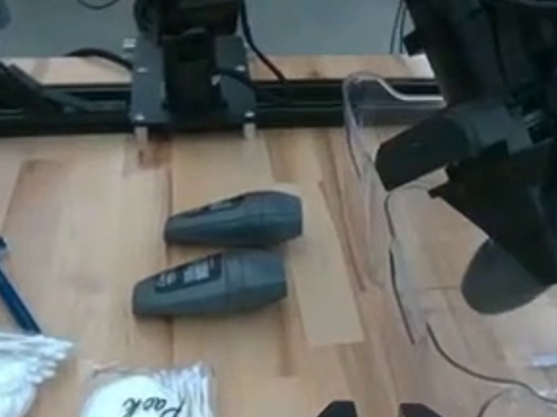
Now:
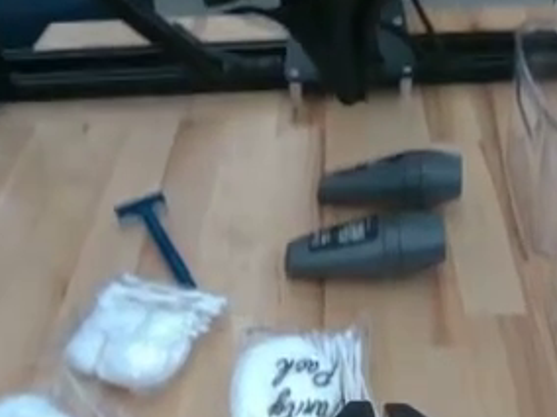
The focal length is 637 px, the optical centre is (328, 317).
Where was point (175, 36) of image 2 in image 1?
[10, 77]
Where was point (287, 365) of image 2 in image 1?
[134, 404]
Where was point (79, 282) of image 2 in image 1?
out of view
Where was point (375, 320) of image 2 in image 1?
[222, 355]
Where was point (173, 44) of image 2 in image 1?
[8, 85]
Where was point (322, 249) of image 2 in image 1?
[168, 289]
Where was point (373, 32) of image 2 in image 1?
[217, 78]
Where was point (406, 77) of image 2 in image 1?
[250, 121]
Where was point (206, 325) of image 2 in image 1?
[51, 370]
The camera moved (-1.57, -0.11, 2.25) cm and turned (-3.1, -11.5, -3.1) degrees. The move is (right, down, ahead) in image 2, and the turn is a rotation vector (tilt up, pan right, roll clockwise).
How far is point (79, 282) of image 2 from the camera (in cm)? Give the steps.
In image 1: out of view, so can't triangulate
Estimated depth ≈ 45.6 cm
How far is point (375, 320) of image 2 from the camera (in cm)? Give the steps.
In image 1: (222, 355)
Lens distortion: small
With the camera's turn undone = (222, 355) rotated by (3.1, 11.5, 3.1) degrees = (350, 318)
Shift in x = 350 - 375 = -25 px
Pixels from centre = 350 - 328 = 22 px
Depth = (focal length × move right - pixels from centre × move ahead) / shift = (637 × (-1.57) - 22 × 2.25) / (-25) = (-1000.09 - 49.5) / (-25) = -1049.59 / (-25) = 42.0 cm
